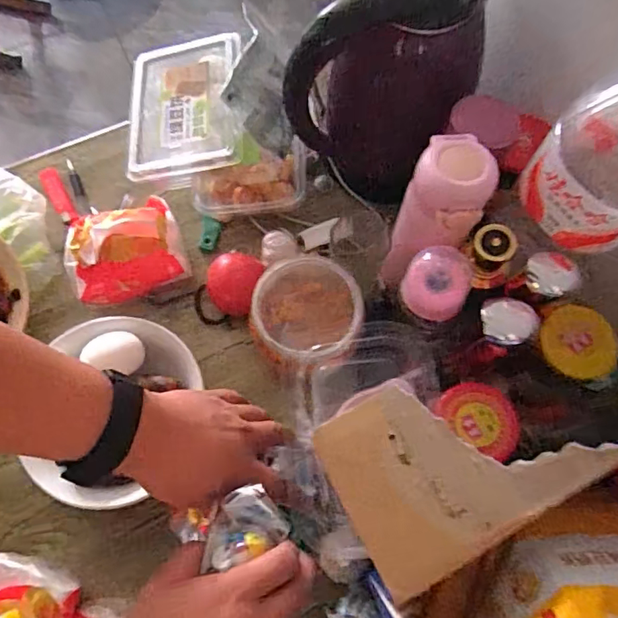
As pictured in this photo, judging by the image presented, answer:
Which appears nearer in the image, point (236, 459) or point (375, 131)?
point (236, 459)

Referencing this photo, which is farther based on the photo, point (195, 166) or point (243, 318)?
point (243, 318)

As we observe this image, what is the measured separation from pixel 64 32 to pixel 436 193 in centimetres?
135.9

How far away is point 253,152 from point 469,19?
0.224m

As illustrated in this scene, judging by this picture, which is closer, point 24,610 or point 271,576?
point 271,576

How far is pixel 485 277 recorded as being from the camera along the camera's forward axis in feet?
1.502

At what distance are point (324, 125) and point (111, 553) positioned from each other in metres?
0.467

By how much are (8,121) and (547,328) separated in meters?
1.286

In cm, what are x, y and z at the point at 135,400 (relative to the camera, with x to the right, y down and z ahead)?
(-11.6, 6.1, 34.6)

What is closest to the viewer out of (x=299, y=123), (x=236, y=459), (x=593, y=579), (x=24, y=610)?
(x=593, y=579)

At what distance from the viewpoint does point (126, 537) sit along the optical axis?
1.628ft

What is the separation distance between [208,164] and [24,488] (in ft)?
1.197

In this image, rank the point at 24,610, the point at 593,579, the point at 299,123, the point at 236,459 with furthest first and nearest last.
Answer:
the point at 299,123
the point at 24,610
the point at 236,459
the point at 593,579

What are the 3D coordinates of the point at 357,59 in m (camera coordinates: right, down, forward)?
(0.043, -0.221, 0.459)

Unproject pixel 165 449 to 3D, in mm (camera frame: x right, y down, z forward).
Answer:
(-98, 96, 355)

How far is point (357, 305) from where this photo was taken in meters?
0.483

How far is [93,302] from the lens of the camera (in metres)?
0.547

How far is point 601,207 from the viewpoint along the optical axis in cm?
36.1

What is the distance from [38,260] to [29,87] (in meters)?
0.912

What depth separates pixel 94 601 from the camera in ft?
1.529

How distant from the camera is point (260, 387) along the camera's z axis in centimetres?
55.5

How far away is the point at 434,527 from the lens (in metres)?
0.319

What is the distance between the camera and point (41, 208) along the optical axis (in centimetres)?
55.9
